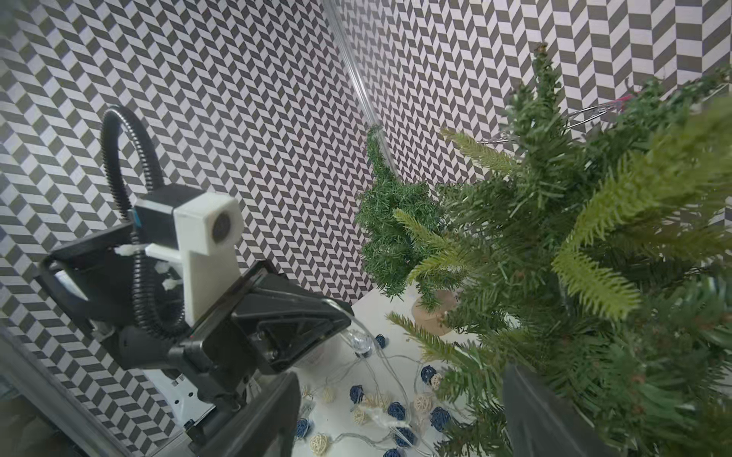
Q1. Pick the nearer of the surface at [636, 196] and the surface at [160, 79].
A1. the surface at [636, 196]

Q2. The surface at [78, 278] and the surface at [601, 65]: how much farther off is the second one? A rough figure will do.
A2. about 224 mm

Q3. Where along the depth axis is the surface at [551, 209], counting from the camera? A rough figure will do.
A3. about 164 mm

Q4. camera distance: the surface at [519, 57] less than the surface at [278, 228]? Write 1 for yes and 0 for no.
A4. 1

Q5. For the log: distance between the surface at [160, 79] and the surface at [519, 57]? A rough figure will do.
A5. about 810 mm

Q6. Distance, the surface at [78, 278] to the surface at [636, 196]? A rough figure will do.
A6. about 358 mm

